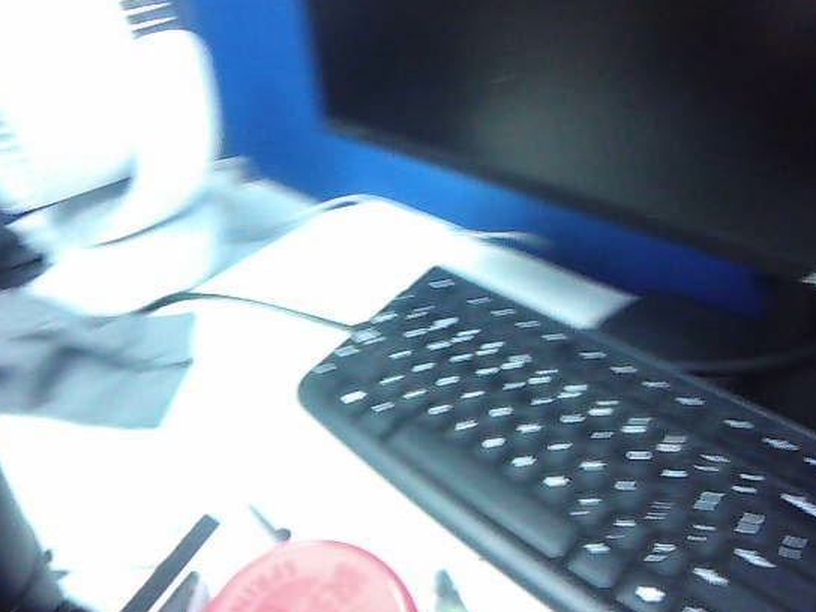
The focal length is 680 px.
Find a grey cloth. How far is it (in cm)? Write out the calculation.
Location: (15, 354)
Edges: (38, 415), (43, 302)
Apparent span = √((43 - 38)² + (415 - 302)²) = 113 px
Real span ≈ 7.8 cm
Distance from the camera = focal length · real span / apparent span = 680 · 7.8 / 113 = 46.9 cm
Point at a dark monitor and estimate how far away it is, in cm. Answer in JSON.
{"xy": [668, 99], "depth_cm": 27.9}
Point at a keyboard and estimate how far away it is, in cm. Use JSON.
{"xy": [672, 515], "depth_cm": 32.4}
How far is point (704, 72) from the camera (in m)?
0.264
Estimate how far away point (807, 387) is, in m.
0.345
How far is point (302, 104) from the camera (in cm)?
63.9
